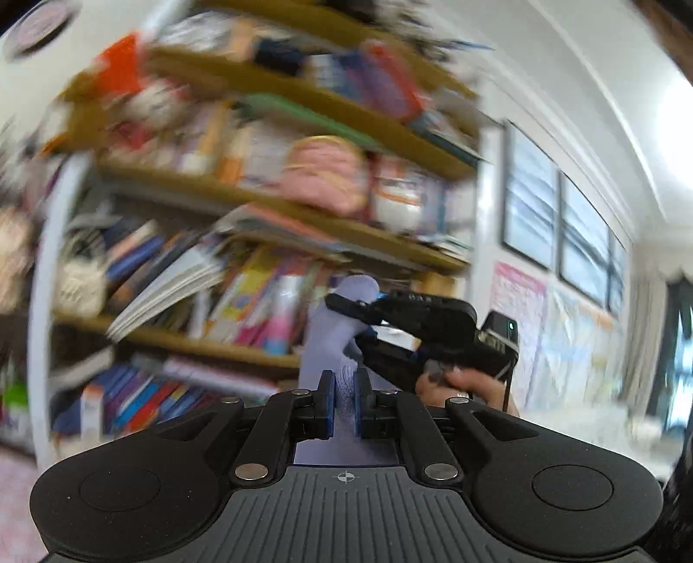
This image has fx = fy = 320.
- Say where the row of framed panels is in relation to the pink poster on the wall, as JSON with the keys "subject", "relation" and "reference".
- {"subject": "row of framed panels", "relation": "above and to the right of", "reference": "pink poster"}
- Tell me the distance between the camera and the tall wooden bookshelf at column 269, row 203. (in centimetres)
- Roughly 55.4 centimeters.
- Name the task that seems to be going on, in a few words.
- handling a light purple cloth
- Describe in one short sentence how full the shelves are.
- The shelves are packed full of books and other items.
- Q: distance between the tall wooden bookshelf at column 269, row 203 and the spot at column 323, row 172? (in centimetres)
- Estimated: 11.5 centimeters.
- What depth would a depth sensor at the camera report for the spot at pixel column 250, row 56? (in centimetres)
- The depth is 52.8 centimeters.
